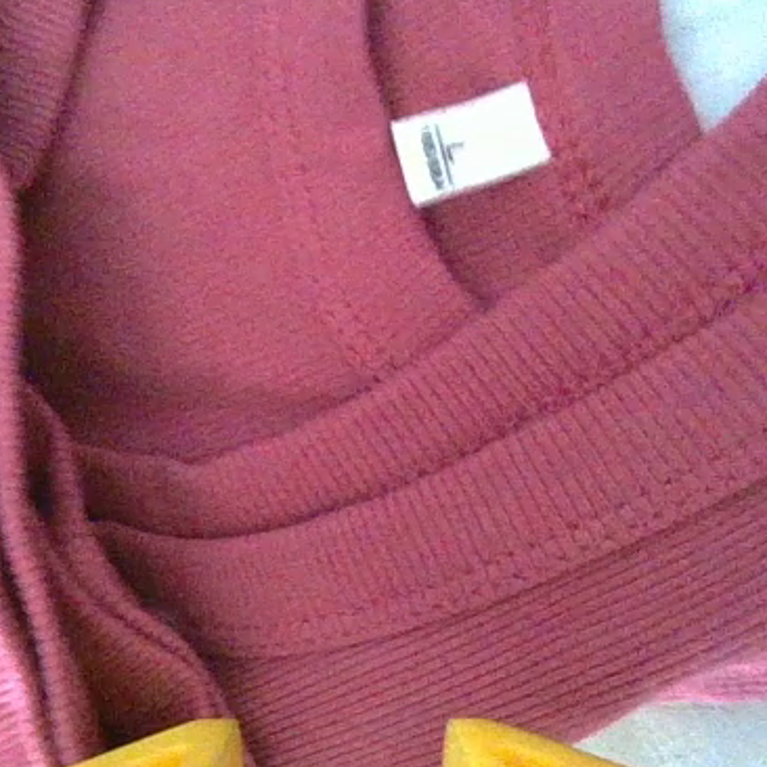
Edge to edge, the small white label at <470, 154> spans one centimetre.
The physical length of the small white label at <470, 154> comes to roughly two centimetres.
